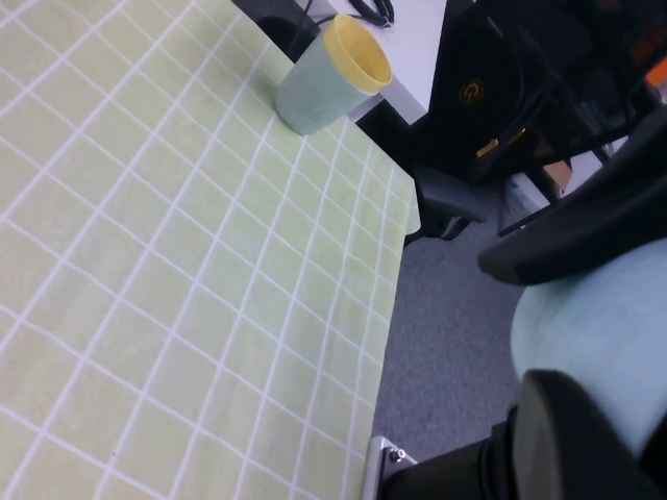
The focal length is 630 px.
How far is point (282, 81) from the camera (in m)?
0.568
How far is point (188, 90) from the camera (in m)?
0.497
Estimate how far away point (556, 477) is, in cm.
7.9
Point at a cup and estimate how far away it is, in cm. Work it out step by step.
Position in the image: (344, 68)
Endpoints: (288, 124), (373, 38)
Size in the image = sqrt((373 - 288)^2 + (124 - 38)^2) = 121 px
Real size ≈ 10.6 cm
Depth = focal length * real size / size in the image = 630 * 10.6 / 121 = 55.2 cm
